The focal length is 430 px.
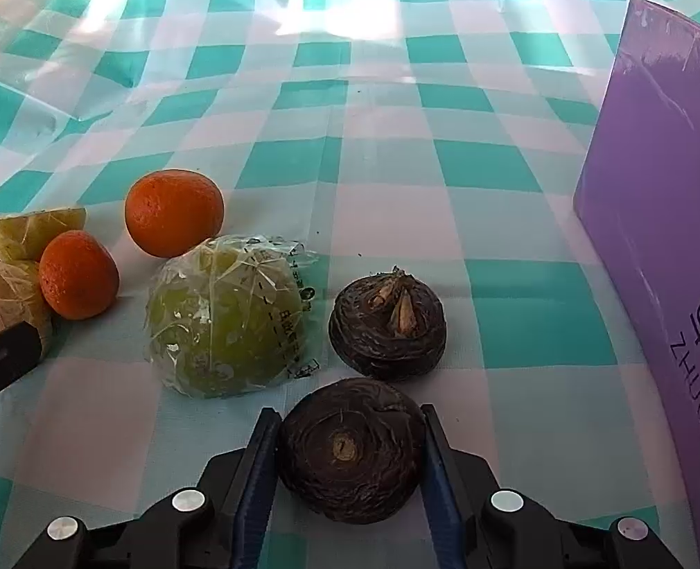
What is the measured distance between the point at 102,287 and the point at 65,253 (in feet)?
0.071

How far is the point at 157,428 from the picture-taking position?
0.128 metres

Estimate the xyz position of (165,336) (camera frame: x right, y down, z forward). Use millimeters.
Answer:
(-58, 16, 126)

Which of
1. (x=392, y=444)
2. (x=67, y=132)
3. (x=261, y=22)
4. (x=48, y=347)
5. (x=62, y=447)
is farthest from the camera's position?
(x=261, y=22)

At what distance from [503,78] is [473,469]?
0.370 metres

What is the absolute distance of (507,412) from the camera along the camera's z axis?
129 millimetres

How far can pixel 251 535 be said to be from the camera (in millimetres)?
73

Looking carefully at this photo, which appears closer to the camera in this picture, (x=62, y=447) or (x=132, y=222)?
(x=62, y=447)

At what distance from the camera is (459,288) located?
168 mm

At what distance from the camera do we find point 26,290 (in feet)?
0.470

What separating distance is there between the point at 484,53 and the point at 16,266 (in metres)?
0.429

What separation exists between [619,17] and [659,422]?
0.471 metres

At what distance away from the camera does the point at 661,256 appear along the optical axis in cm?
12.4

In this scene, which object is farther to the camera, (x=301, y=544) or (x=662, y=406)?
(x=662, y=406)

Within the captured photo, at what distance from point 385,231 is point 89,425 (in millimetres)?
149

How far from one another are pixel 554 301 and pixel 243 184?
6.65 inches

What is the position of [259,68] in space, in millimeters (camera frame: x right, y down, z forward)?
(-89, -219, 384)

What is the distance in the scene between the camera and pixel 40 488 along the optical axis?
10.9cm

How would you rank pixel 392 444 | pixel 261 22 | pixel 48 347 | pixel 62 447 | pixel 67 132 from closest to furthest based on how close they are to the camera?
pixel 392 444 < pixel 62 447 < pixel 48 347 < pixel 67 132 < pixel 261 22

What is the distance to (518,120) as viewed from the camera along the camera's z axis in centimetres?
28.7

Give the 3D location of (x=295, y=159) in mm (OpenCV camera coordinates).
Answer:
(-32, -74, 244)

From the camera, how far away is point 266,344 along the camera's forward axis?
0.127 m

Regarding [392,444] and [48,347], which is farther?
[48,347]
